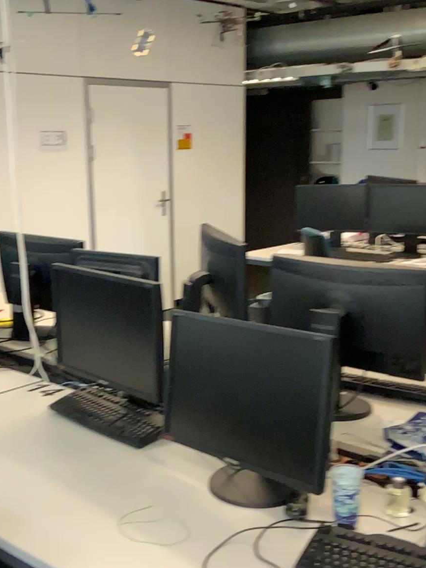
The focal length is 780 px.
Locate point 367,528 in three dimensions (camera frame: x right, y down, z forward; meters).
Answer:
(0.35, 0.55, 1.75)

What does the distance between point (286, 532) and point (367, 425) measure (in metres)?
0.72

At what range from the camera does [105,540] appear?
1735mm

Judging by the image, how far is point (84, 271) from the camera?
2424 mm

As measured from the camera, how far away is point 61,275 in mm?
2483

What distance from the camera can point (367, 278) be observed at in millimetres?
2513

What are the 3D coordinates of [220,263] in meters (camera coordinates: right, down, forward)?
(0.03, -0.08, 2.97)

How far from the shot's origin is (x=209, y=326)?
79.5 inches

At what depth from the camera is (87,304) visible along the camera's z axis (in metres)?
2.42

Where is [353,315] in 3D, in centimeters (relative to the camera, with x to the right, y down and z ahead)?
(44, 10, 248)

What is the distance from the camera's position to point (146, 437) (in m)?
2.30

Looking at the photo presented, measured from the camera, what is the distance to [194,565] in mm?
1626

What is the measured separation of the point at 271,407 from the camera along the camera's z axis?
1864 mm
